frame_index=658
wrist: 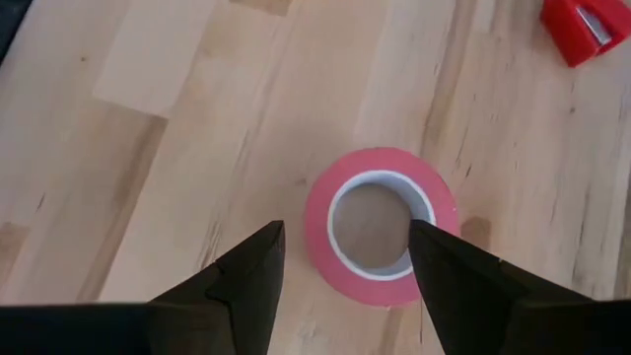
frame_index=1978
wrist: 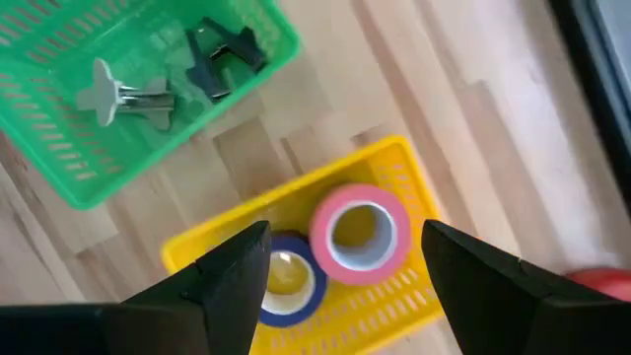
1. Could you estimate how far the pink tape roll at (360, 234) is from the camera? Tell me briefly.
It's 23.7 centimeters away.
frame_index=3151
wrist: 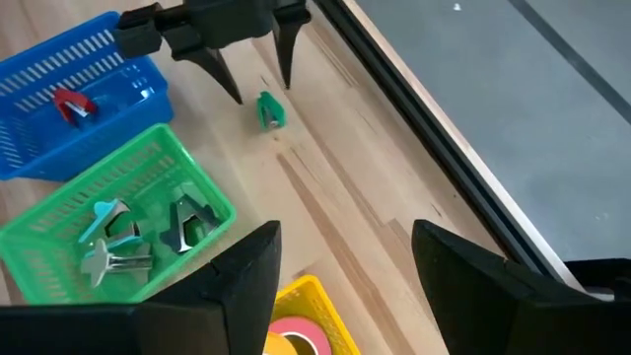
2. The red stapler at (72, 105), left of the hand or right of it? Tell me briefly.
Looks like left.
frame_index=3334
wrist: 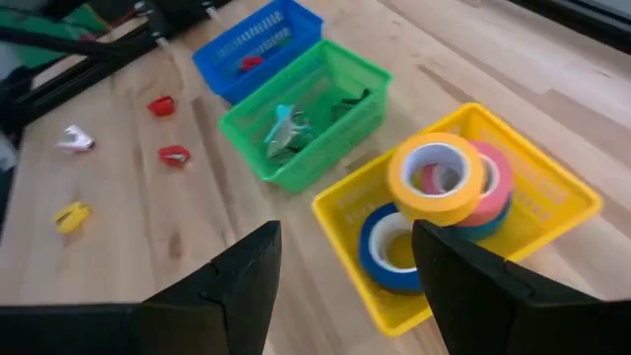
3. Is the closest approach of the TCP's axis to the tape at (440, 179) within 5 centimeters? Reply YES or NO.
NO.
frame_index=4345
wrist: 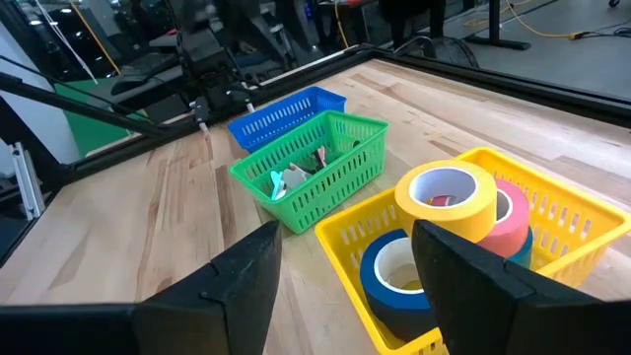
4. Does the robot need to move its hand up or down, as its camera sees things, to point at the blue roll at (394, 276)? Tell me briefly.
Shift down.
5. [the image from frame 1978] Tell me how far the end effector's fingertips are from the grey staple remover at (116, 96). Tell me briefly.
About 15.3 centimeters.
